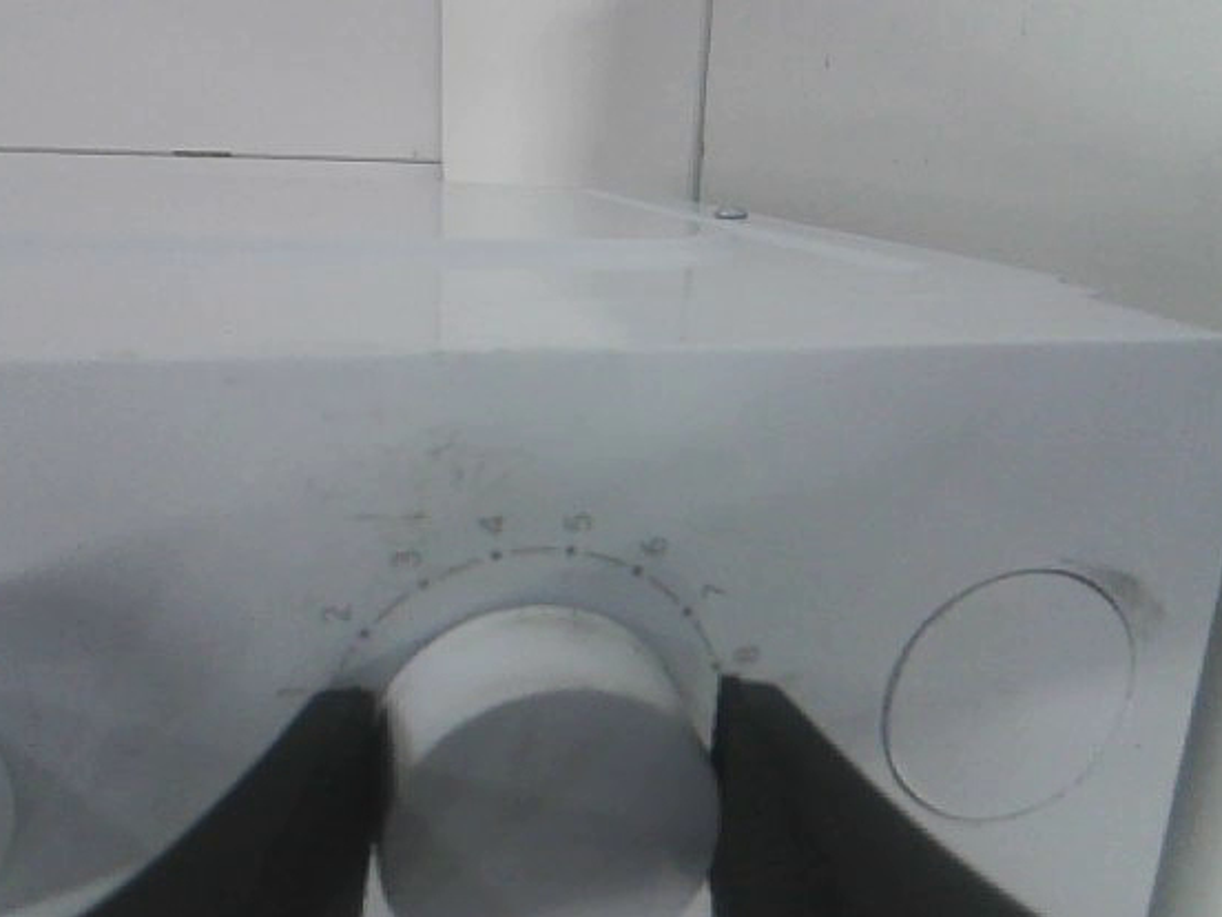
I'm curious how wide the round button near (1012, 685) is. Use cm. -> 3.3cm, roughly.
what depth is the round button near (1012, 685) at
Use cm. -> Depth: 13.6cm.
